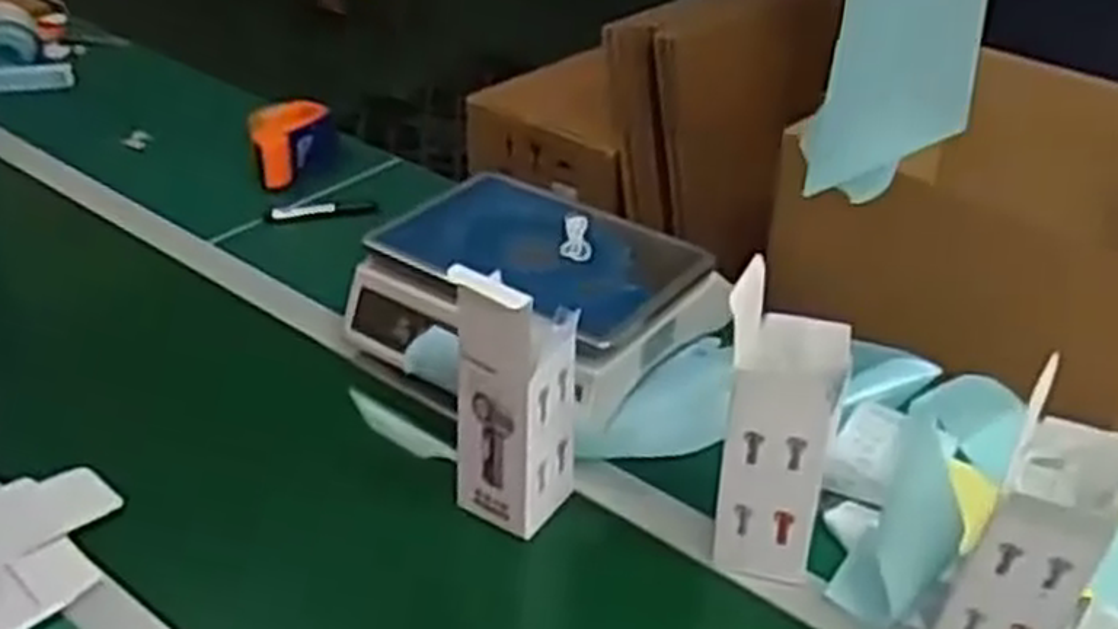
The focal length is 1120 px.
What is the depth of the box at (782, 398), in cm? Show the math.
Edge pixels: (761, 254), (738, 572)
True size ≈ 23.6 cm
Size in the image = sqrt((761 - 738)^2 + (572 - 254)^2) = 319 px
Distance from the camera = focal length * true size / size in the image = 1120 * 23.6 / 319 = 82.9 cm
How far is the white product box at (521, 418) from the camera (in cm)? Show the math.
Edge pixels: (513, 287), (521, 537)
True size ≈ 19.4 cm
Size in the image = sqrt((521 - 513)^2 + (537 - 287)^2) = 250 px
Distance from the camera = focal length * true size / size in the image = 1120 * 19.4 / 250 = 86.9 cm
